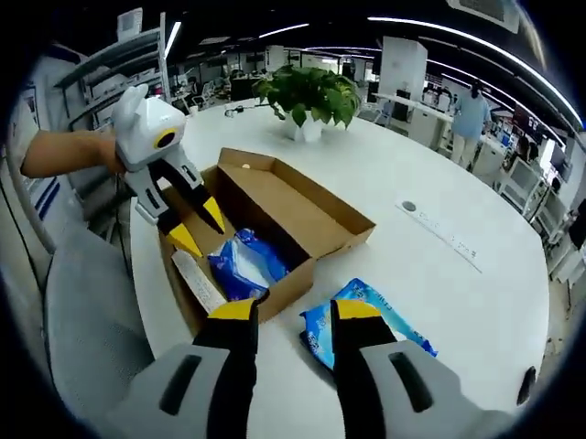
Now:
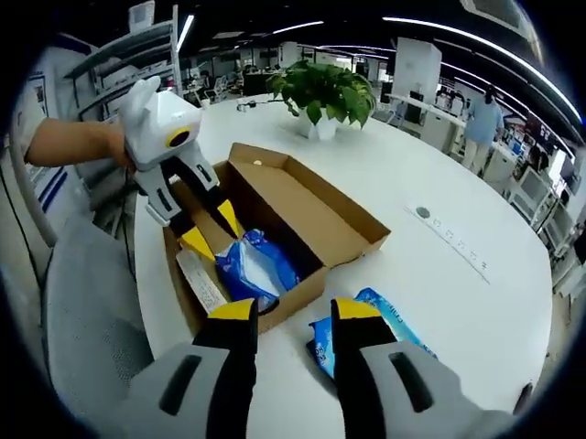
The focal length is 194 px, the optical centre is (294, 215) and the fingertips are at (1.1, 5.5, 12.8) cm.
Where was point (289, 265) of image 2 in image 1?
[279, 260]
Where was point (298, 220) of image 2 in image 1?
[288, 219]
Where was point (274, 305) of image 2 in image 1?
[265, 296]
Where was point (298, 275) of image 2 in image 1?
[287, 269]
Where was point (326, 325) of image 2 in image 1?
[317, 315]
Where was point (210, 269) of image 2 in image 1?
[203, 266]
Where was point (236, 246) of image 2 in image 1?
[229, 245]
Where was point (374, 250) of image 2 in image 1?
[361, 242]
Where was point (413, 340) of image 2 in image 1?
[403, 327]
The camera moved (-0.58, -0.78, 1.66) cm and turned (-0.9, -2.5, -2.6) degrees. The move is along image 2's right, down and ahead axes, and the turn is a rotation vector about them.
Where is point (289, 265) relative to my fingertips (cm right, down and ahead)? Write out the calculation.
Same point in image 1: (279, 260)
Lens distortion: small
With the camera's turn undone = (279, 260) rotated by (0.9, 2.5, 2.6) degrees = (286, 256)
Shift in y = 256 - 265 = -9 px, too small to triangulate
Depth by eye ≈ 24.1 cm
Right of the camera ≈ -0.5 cm
Down from the camera ≈ 6.4 cm
Offset = (right, down, depth) - fingertips = (-0.5, 6.4, 24.1) - (1.1, 5.5, 12.8) = (-1.6, 0.9, 11.3) cm
Between the fingers? no
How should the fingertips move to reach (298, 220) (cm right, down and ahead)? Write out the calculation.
Same point in image 1: (288, 219)
Lens distortion: small
With the camera's turn undone = (288, 219) rotated by (0.9, 2.5, 2.6) degrees = (296, 216)
Shift in y = 216 - 220 = -4 px, too small to triangulate
Depth by eye ≈ 25.8 cm
Right of the camera ≈ 0.7 cm
Down from the camera ≈ 0.7 cm
Offset = (right, down, depth) - fingertips = (0.7, 0.7, 25.8) - (1.1, 5.5, 12.8) = (-0.4, -4.8, 13.0) cm
Between the fingers? no
